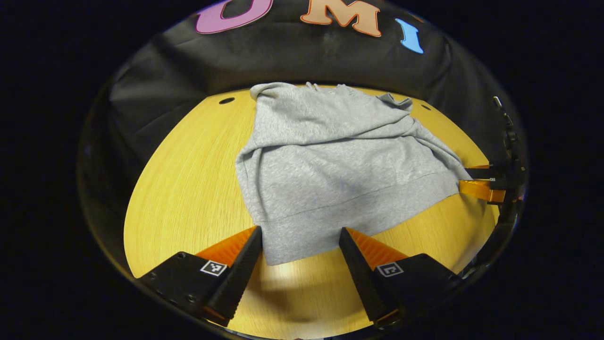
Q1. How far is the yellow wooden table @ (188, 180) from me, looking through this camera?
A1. About 7.3 inches.

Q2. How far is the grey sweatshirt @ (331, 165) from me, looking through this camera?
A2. About 7.6 inches.

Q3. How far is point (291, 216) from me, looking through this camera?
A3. About 6.1 inches.

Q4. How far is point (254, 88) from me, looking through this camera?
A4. About 9.8 inches.

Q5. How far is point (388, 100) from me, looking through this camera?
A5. About 11.5 inches.

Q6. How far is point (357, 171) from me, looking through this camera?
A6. About 7.6 inches.

